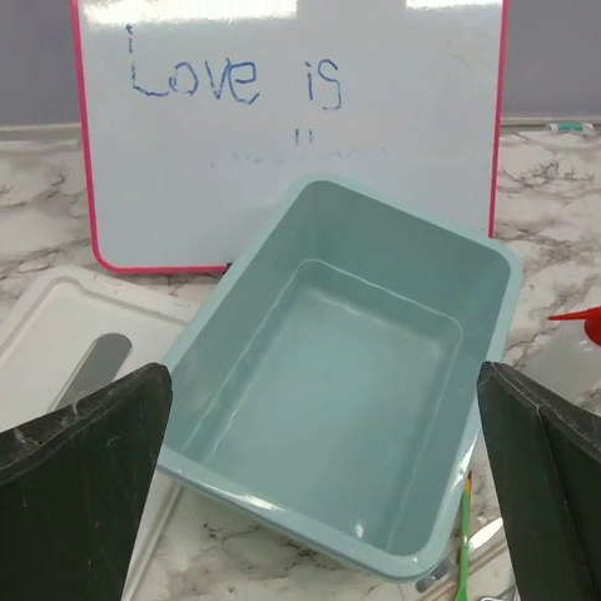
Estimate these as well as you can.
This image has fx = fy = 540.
The teal bin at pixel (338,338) lies roughly 16 inches from the fingertips.
The bottle at pixel (581,353) lies roughly 15 inches from the fingertips.
